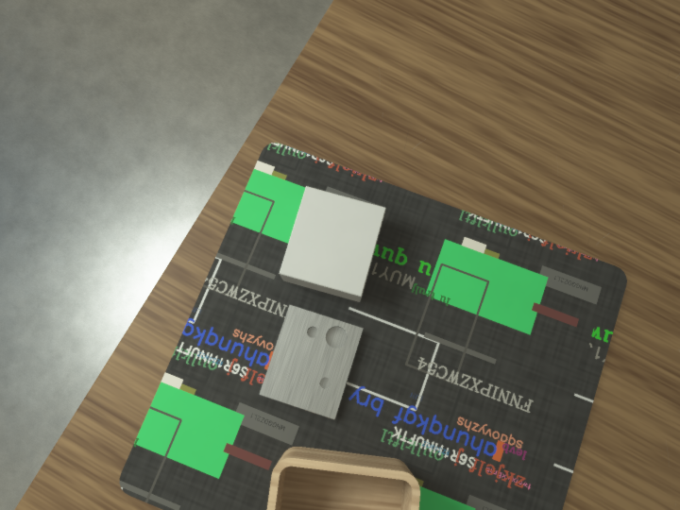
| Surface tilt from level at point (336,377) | 0° |
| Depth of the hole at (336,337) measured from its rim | 6 mm |
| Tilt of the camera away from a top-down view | 11° |
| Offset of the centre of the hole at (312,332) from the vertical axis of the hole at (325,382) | 54 mm |
